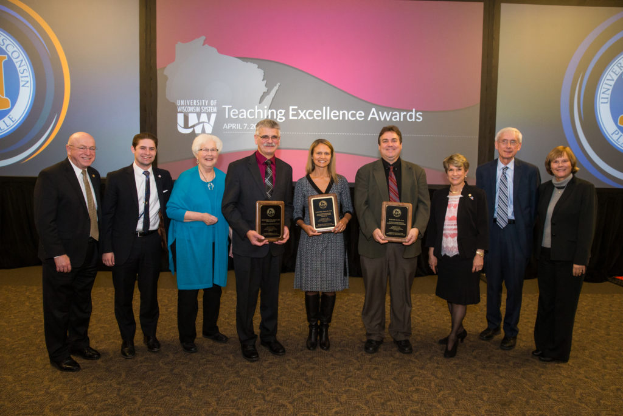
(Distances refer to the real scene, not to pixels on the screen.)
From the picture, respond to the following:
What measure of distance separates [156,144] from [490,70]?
4.83 metres

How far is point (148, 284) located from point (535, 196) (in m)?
3.38

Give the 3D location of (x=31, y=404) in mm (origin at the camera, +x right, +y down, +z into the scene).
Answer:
(-1739, 1222, 2469)

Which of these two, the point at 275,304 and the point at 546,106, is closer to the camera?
the point at 275,304

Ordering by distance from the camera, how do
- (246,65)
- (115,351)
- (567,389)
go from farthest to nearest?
(246,65) → (115,351) → (567,389)

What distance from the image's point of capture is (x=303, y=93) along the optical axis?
5.67m

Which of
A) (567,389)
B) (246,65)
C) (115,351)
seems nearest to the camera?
(567,389)

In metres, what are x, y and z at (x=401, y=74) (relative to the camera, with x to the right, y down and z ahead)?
(1.29, -1.91, 5.68)

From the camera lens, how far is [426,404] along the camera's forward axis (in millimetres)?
2543

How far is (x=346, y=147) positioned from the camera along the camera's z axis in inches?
227

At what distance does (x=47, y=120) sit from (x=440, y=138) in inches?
223

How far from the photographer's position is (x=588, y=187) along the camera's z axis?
3029 millimetres

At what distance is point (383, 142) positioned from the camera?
3223 mm

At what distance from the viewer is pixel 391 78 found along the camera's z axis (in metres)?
5.69

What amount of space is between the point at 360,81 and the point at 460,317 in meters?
3.71

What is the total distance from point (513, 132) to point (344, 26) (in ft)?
10.2

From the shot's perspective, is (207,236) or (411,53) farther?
(411,53)

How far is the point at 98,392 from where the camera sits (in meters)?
2.62

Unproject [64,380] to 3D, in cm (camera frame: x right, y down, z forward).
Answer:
(-172, 121, 277)

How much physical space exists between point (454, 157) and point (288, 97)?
3.17 metres

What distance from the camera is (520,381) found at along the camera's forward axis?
285 cm

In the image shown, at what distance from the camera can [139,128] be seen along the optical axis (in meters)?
5.75

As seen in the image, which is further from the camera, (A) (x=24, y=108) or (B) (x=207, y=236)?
(A) (x=24, y=108)
